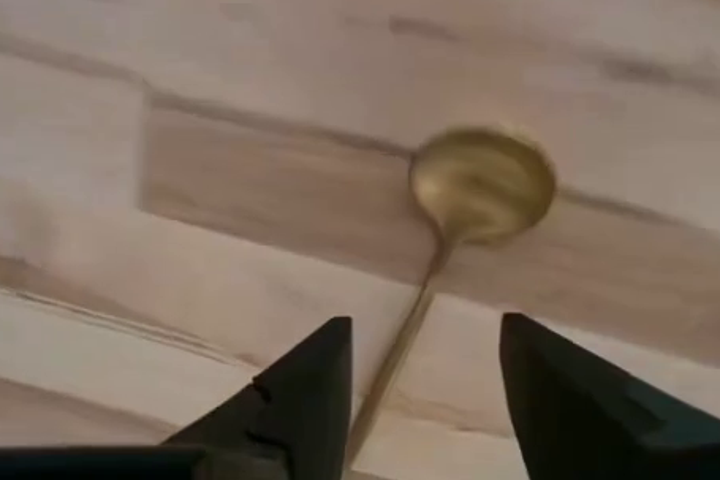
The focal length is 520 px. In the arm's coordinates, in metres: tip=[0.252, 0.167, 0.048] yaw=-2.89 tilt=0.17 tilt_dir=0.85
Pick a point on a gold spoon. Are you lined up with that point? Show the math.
Gold spoon: at (473, 201)
Where the gripper would land: (439, 232)
Error right in the image: about 0.009 m
Error up in the image: about 0.011 m
Image right, in the arm's axes = (cos(yaw), sin(yaw)) = (cos(-2.89), sin(-2.89)) = (-0.969, -0.249)
Image up, in the arm's axes = (-sin(yaw), cos(yaw)) = (0.249, -0.969)
Move = error right * image right + error up * image up = 0.009 * (-0.969, -0.249) + 0.011 * (0.249, -0.969) = (-0.006, -0.013) m
Target = tip + move = (0.252, 0.167) + (-0.006, -0.013) = (0.246, 0.154) m
Distance to move = sqrt((-0.006)^2 + (-0.013)^2) = 0.014 m
Lined up (within 0.02 m)? 0.014 < 0.02, so yes
